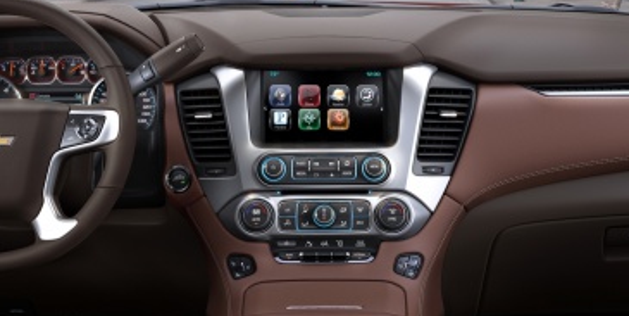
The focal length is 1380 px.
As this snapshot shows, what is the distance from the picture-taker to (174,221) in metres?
3.64

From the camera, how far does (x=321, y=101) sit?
356 centimetres

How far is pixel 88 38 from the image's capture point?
2.83m

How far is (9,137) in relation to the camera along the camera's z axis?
9.14ft

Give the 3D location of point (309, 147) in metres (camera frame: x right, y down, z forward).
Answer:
(-0.01, -0.03, 3.54)

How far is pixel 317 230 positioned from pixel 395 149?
0.29m

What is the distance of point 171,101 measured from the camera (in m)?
3.54

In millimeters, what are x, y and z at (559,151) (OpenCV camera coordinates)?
(640, -18, 3611)

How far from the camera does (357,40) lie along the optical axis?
354 cm

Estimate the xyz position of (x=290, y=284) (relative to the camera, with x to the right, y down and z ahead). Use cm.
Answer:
(-6, 32, 348)

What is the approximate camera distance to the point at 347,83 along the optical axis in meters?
3.55

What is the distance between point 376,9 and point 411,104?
0.47 m

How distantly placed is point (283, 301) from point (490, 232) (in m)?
0.61

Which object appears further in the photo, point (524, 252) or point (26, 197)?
point (524, 252)

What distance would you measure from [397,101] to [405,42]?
0.15m

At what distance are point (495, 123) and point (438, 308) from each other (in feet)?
1.64

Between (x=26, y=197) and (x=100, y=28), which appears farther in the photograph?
(x=100, y=28)

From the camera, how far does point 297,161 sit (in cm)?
351

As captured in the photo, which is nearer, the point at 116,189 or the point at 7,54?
the point at 116,189

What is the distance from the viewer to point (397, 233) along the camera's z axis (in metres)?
3.49

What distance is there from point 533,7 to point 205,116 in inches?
40.4
